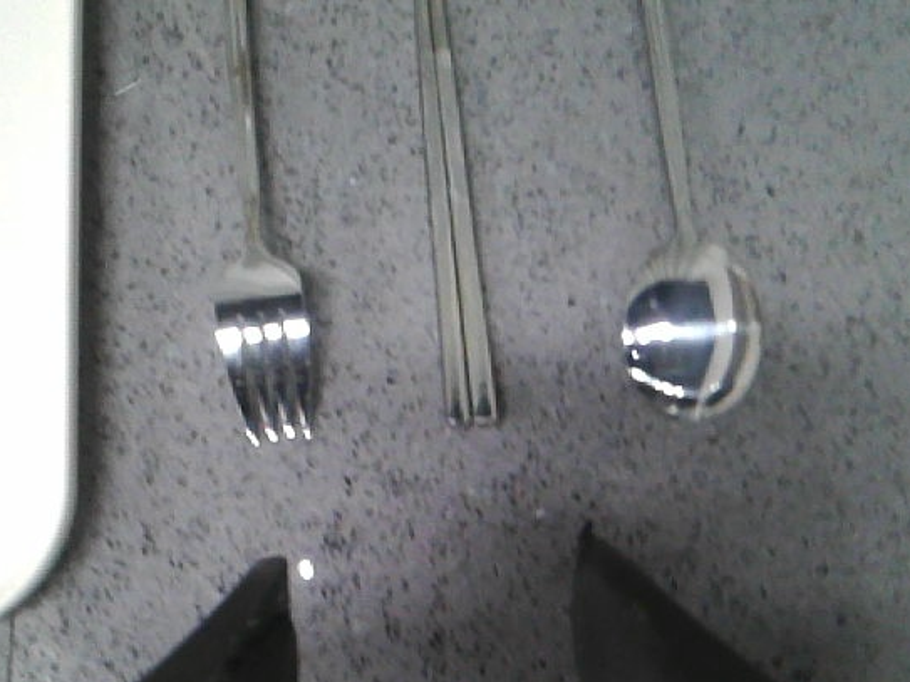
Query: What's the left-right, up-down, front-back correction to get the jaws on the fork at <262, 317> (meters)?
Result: Left by 0.045 metres; up by 0.010 metres; forward by 0.113 metres
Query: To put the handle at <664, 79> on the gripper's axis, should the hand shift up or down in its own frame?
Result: Up
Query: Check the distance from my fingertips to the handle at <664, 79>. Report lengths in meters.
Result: Around 0.195 metres
